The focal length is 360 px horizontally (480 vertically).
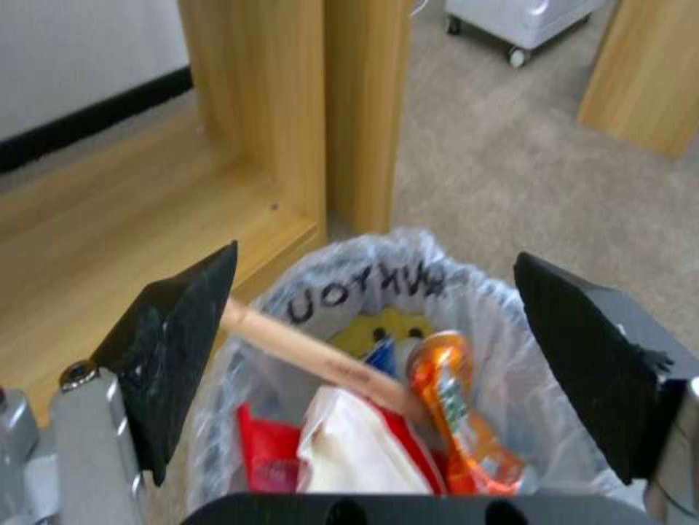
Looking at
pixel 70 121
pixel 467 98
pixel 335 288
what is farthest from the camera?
pixel 467 98

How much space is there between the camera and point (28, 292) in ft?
1.56

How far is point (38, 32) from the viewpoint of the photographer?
713mm

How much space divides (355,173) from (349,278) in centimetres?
38.4

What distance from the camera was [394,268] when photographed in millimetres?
298

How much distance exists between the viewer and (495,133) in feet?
3.17

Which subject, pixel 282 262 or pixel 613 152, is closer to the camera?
pixel 282 262

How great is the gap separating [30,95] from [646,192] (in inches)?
53.52

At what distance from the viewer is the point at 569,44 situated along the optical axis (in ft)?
4.24

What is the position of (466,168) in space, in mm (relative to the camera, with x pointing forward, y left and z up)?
(878, -283, 177)

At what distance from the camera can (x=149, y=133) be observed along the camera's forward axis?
696mm

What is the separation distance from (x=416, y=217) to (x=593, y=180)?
44.5 cm

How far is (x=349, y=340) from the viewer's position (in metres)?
0.32

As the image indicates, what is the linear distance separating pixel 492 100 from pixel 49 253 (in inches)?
42.64

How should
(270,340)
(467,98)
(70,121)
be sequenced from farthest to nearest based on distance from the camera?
(467,98) → (70,121) → (270,340)

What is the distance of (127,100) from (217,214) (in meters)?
0.50

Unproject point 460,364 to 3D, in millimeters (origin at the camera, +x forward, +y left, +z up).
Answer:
(274, -84, -58)

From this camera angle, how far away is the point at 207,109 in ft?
2.38

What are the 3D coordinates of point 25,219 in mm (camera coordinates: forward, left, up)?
(550, 509, 52)

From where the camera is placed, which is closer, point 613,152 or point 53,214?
point 53,214

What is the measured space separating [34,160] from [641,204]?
4.427 feet

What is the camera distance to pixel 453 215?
2.568ft

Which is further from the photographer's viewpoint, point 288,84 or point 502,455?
point 288,84
